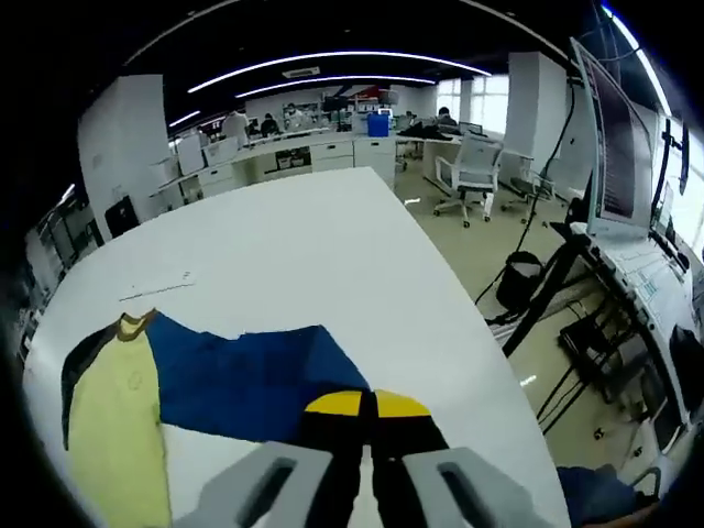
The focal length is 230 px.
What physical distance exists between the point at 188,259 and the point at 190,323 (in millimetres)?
235

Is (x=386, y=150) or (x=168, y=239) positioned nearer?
(x=168, y=239)

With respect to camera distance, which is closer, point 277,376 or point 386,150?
point 277,376

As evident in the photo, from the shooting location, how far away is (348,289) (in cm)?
33.2

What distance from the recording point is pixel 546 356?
3.104 ft

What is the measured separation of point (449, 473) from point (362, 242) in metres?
0.402

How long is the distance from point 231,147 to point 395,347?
2.387 metres

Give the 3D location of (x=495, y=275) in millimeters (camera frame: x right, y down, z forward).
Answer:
(944, -49, 1480)

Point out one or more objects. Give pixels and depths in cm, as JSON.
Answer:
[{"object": "blue sleeve", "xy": [237, 374], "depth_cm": 21.6}]

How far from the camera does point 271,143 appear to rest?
2318 millimetres

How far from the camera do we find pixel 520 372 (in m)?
0.912

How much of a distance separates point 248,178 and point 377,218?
2.318 meters

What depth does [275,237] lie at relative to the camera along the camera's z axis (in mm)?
465

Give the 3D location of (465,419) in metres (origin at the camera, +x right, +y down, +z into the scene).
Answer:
(0.100, 0.135, 0.183)

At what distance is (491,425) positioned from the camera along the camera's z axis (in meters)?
0.174

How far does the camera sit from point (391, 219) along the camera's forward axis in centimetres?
49.7

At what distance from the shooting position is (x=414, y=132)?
2.004 m

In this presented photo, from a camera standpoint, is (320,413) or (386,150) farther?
(386,150)
